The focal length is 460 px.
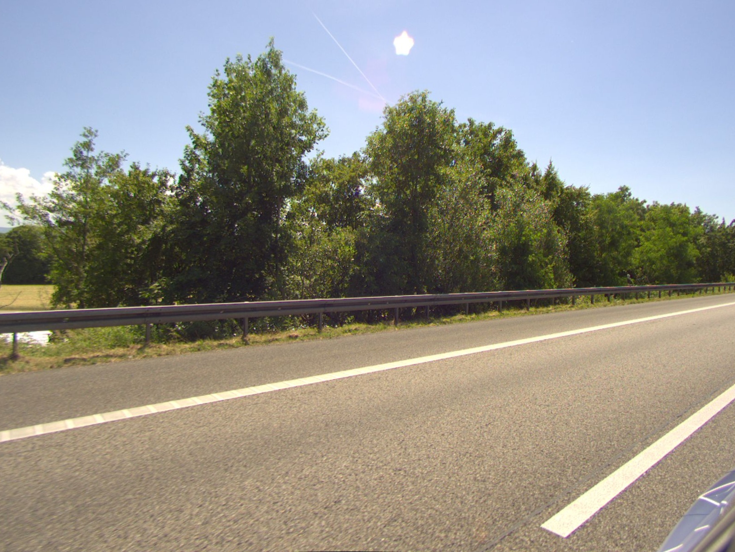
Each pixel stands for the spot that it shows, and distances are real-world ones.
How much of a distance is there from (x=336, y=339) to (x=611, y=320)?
30.5ft

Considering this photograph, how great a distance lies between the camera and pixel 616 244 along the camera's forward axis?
32.5 metres

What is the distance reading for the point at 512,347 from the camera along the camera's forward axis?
8.97 m

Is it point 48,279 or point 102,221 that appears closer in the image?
point 102,221

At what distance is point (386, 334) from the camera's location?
10.2 metres

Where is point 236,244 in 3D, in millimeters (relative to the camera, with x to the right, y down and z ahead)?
(-3904, -886, 13399)

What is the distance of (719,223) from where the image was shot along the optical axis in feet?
192

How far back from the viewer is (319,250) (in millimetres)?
14880

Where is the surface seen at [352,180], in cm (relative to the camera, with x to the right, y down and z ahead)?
(-77, -451, 2239)

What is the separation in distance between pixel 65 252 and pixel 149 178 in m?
4.32

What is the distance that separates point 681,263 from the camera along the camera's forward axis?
1545 inches

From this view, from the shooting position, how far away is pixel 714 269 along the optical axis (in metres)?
57.7

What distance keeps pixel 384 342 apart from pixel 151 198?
12.1 metres

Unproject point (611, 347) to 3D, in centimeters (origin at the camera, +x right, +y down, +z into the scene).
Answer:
(474, 134, 909)

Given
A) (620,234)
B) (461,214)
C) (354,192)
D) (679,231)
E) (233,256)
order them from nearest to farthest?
(233,256) < (461,214) < (354,192) < (620,234) < (679,231)

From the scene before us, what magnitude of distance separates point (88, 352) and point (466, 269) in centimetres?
1369

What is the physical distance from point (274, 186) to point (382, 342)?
6.27 meters

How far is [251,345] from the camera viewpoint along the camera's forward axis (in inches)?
341

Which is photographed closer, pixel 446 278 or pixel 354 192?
pixel 446 278

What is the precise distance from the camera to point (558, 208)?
28.8 m

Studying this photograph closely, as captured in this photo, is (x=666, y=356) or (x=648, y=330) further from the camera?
(x=648, y=330)

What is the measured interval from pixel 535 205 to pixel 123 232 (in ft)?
58.4

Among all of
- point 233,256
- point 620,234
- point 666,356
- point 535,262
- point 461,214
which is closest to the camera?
point 666,356
